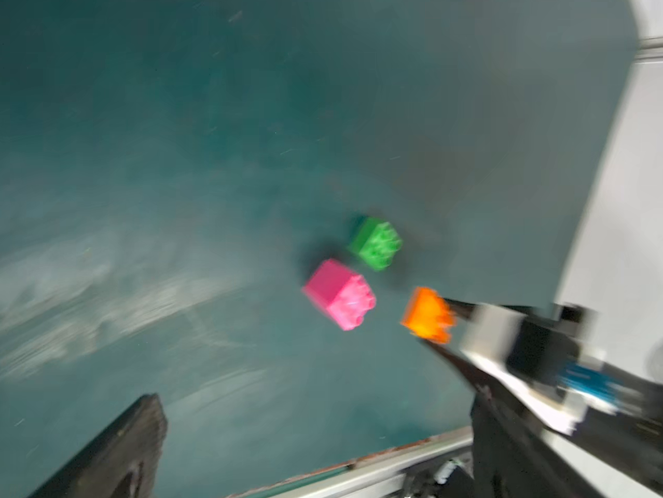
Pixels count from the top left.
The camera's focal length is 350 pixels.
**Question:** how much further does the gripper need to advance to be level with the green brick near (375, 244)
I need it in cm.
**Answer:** Roughly 19.7 cm ahead of the tips.

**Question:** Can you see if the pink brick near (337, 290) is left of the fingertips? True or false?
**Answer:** false

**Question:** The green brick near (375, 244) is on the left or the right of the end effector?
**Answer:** Pretty sure it's right.

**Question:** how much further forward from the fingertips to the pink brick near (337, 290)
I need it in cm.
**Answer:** 15.1 cm in the pointing direction.

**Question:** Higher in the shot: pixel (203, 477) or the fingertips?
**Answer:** In the shot, the fingertips appear higher than pixel (203, 477).

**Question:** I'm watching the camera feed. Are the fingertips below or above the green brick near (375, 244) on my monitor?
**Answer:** The fingertips appear below the green brick near (375, 244) in the image.

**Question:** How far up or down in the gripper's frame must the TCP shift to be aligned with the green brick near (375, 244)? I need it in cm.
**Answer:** You'd move 6.5 cm down.

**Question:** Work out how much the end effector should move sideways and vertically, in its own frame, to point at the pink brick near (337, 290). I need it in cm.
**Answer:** Go 1.2 cm right and 7.5 cm down.

